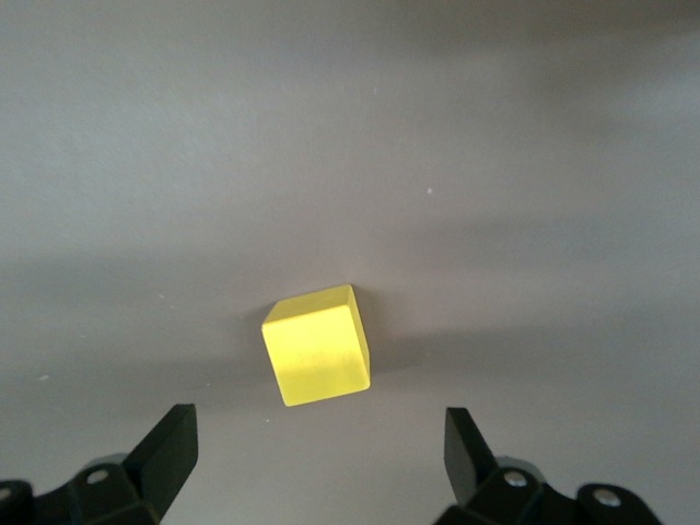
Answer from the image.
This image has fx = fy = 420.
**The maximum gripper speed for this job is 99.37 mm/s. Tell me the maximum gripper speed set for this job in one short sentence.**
The maximum gripper speed is 99.37 mm/s.

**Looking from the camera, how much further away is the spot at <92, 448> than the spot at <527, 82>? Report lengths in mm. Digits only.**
49

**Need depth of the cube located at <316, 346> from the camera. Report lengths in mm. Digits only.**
225

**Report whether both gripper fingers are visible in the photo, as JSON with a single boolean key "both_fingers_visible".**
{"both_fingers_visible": true}

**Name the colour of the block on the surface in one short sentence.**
The block is yellow.

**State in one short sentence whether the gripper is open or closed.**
The gripper is open.

